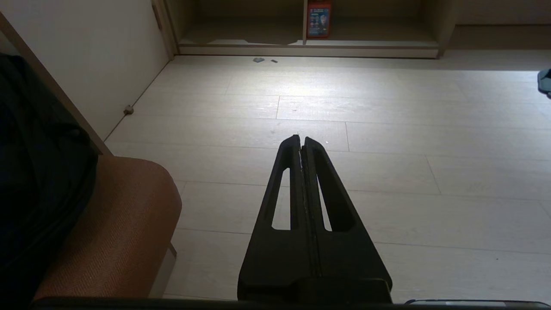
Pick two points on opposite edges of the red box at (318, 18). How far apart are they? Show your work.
True span ≈ 13.2 cm
Opposite edges: (307, 18), (330, 19)
Apparent span = √((330 − 307)² + (19 − 18)²) = 23 px
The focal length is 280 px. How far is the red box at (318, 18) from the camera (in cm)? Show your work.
Distance from the camera = focal length × true span ÷ apparent span = 280 × 13.2 ÷ 23 = 160.7 cm
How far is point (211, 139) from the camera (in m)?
1.193
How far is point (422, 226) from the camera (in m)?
0.868
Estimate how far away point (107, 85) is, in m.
1.211
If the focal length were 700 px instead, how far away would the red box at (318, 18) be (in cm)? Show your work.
Distance from the camera = focal length × true span ÷ apparent span = 700 × 13.2 ÷ 23 = 401.7 cm
